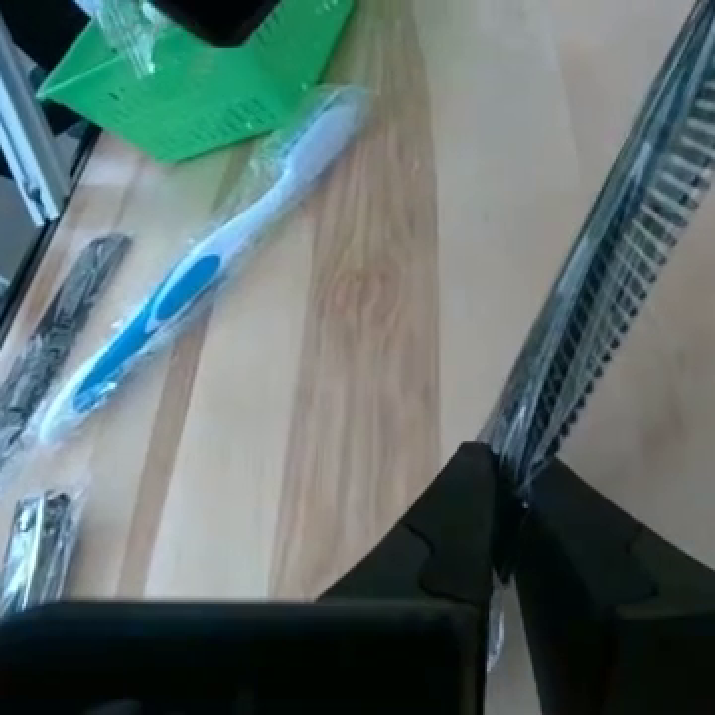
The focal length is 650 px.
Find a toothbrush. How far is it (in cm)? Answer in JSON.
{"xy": [314, 145], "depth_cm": 23.2}
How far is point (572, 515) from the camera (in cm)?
7.7
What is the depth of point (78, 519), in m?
0.20
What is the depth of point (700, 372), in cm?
12.8
